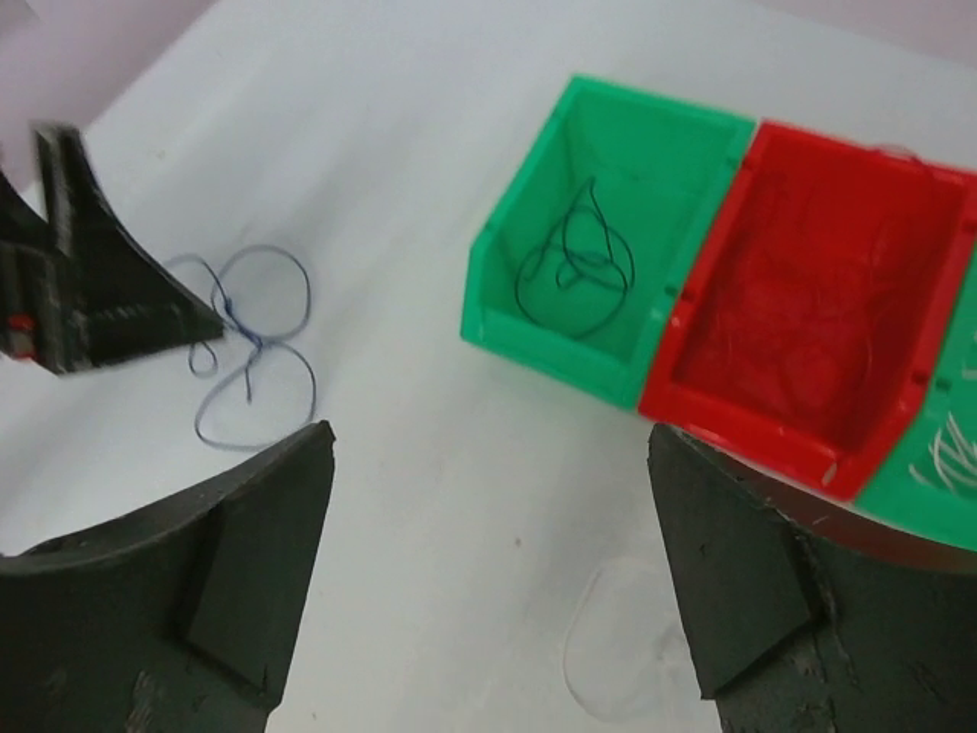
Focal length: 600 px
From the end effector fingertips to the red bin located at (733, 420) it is 8.4 inches.
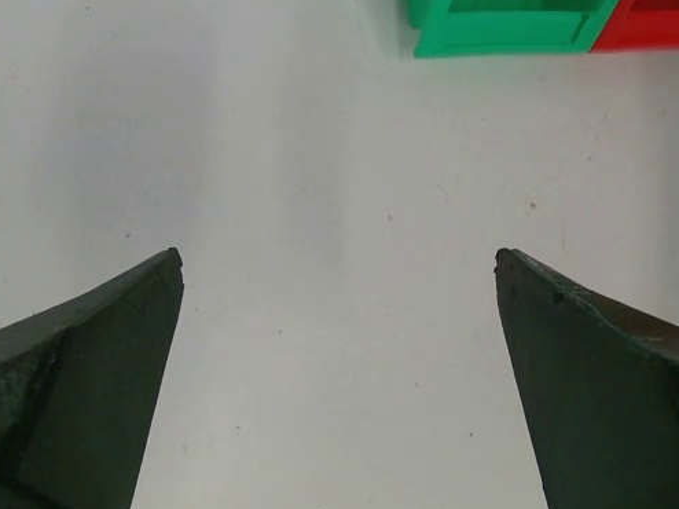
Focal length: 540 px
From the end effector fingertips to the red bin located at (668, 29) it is 12.6 inches.
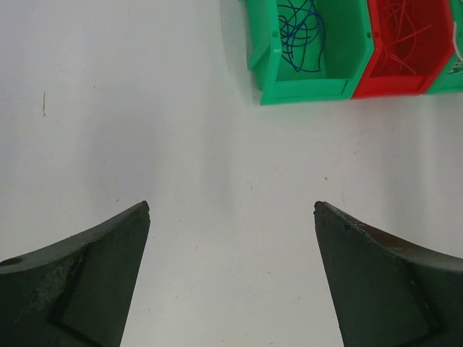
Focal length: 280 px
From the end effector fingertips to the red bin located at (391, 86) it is 12.7 inches.
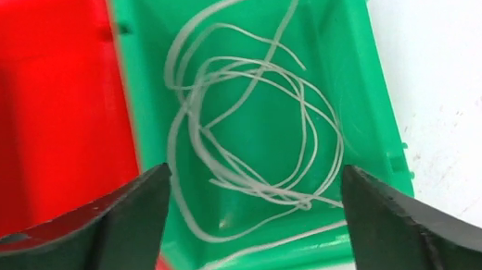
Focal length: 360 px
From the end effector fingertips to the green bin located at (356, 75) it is 2.9 inches.
